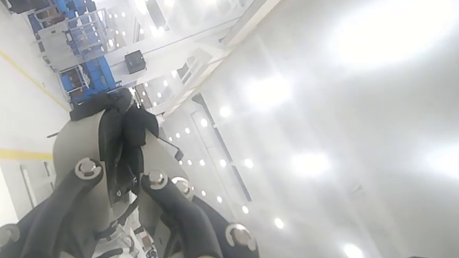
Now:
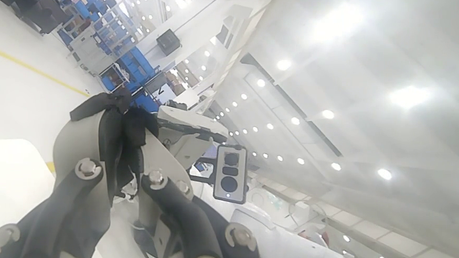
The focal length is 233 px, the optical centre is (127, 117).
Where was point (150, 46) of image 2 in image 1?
[118, 60]
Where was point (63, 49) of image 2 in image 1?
[29, 35]
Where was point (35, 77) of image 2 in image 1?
out of view
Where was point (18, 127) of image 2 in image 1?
out of view
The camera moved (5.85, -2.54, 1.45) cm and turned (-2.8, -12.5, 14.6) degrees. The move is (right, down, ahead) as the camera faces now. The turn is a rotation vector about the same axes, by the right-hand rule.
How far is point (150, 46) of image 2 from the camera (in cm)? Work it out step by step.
Same point in image 1: (118, 60)
Lens distortion: small
Without the rotation = (118, 60) rotated by (2.8, 12.5, -14.6) degrees = (153, 45)
Disparity in x = 153 - 150 = 3 px, too small to triangulate
Depth by eye: about 743.3 cm
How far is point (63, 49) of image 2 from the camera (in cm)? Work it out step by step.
Same point in image 1: (29, 35)
Lens distortion: small
Without the rotation = (29, 35) rotated by (2.8, 12.5, -14.6) degrees = (66, 48)
Disparity in x = 66 - 63 = 3 px, too small to triangulate
Depth by eye: about 539.1 cm
